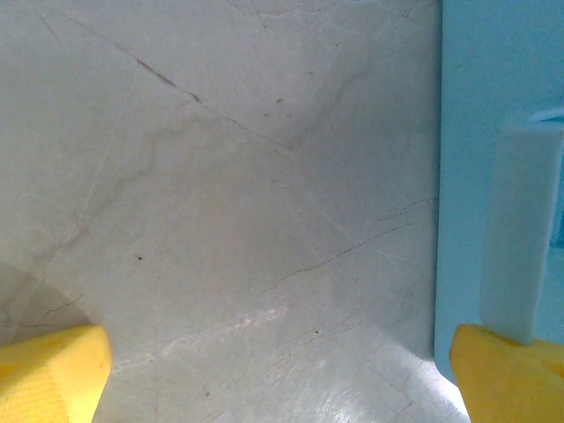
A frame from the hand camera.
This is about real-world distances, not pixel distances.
Point (x=254, y=39) and point (x=468, y=44) sit about 72 millimetres from each other.
From point (x=317, y=291) to point (x=382, y=40) it is 89 millimetres.
From the camera, point (x=382, y=40) is more distant than point (x=168, y=108) by 27 millimetres.
Point (x=335, y=249) sits 127 millimetres from the camera.
The distance from the camera to point (x=468, y=44) is 111 millimetres.
The depth at point (x=254, y=39) is 91 millimetres.
The distance between the lens and point (x=317, y=291) is 128 millimetres.
